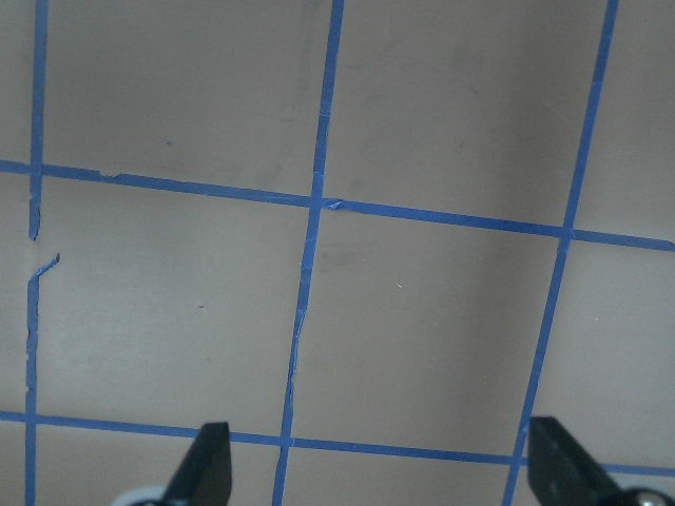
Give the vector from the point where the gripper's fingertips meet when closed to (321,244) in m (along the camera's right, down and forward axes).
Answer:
(-0.029, -0.068, 0.289)

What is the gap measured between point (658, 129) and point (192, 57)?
0.421m

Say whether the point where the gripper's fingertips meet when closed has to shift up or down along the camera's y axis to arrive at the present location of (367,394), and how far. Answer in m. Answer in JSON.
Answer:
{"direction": "down", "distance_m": 0.079}

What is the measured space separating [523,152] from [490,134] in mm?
35

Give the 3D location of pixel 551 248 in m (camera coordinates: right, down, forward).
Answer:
(0.200, -0.006, 0.462)

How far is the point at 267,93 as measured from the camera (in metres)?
0.423

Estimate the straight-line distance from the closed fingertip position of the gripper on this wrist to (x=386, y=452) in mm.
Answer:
361

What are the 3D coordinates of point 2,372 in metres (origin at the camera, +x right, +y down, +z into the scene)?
(-0.313, 0.110, 0.453)

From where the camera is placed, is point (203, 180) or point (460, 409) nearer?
point (203, 180)

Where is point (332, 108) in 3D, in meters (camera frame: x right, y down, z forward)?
(-0.005, -0.128, 0.428)

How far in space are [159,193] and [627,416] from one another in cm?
50.8

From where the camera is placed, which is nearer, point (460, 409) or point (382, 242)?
point (382, 242)

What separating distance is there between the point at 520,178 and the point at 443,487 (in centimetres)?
31.9

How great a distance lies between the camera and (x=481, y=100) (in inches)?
17.07

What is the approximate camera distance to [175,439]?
1.557 feet

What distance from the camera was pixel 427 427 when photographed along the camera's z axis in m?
0.488

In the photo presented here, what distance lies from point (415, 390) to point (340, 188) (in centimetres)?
21.1

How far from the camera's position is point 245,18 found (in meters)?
0.411

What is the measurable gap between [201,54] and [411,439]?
1.340 ft

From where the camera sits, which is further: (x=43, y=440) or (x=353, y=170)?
(x=43, y=440)

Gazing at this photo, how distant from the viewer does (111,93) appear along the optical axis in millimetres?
415

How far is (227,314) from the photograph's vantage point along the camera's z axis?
0.456 meters

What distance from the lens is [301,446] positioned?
48.4 centimetres

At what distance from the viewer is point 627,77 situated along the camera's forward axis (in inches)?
17.18

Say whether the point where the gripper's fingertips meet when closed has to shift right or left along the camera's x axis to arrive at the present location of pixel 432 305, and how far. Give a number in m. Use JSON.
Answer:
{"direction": "right", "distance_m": 0.077}
